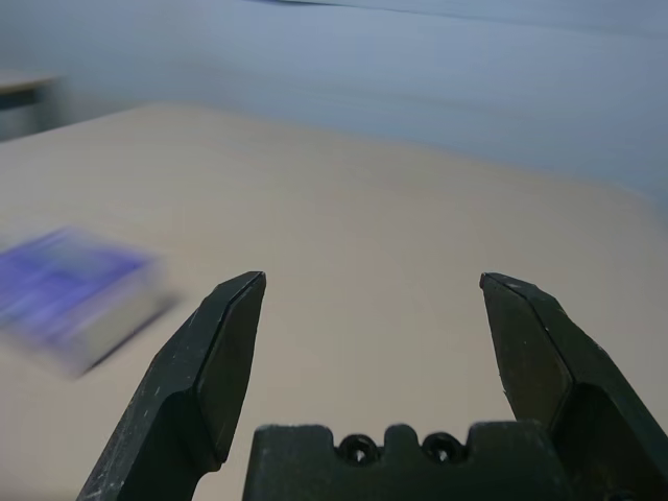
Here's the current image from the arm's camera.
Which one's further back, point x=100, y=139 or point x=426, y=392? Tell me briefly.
Point x=100, y=139, I'd say.

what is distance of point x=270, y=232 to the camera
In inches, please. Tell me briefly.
Looks like 22.2 inches.

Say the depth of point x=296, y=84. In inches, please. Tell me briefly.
Depth: 53.0 inches.

